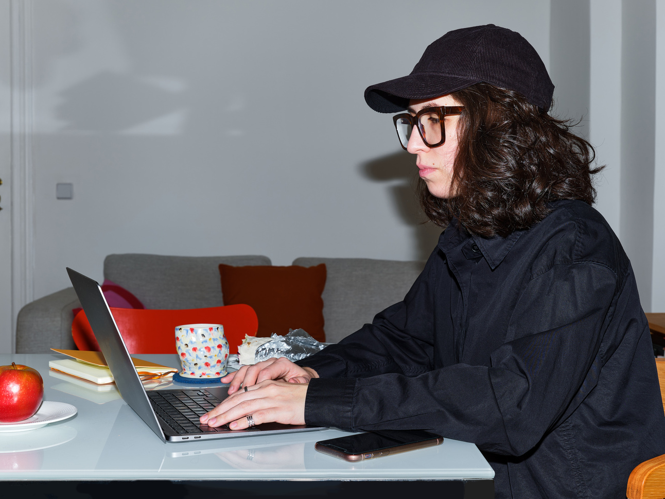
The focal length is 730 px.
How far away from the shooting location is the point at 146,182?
372 cm

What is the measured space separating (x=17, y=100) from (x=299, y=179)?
1477 mm

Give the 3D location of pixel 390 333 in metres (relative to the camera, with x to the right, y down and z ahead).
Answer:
(0.11, 0.16, 1.37)

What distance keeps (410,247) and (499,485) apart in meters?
2.78

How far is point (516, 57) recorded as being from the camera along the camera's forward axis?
1.11m

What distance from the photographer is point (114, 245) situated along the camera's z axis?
3.73 metres

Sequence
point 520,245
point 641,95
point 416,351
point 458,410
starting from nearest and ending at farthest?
1. point 458,410
2. point 520,245
3. point 416,351
4. point 641,95

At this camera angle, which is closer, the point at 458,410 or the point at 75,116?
the point at 458,410

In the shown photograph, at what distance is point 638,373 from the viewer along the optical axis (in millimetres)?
1043

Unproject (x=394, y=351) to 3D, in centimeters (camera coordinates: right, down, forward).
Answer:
(11, 19, 134)

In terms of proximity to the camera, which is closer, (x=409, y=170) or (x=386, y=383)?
(x=386, y=383)

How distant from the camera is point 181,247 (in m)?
3.74

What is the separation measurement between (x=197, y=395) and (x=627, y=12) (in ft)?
9.24

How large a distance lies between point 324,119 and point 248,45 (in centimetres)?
54

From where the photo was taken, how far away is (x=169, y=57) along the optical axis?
3.69 metres

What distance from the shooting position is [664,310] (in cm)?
292

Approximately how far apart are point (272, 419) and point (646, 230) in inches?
97.0

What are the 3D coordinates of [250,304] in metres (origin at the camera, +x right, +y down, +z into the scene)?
(-0.36, 0.24, 3.18)

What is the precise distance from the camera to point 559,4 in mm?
3598

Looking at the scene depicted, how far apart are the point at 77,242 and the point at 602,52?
8.86ft

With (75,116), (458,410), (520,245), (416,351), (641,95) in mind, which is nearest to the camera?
(458,410)

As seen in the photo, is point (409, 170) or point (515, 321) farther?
point (409, 170)

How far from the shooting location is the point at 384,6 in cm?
372
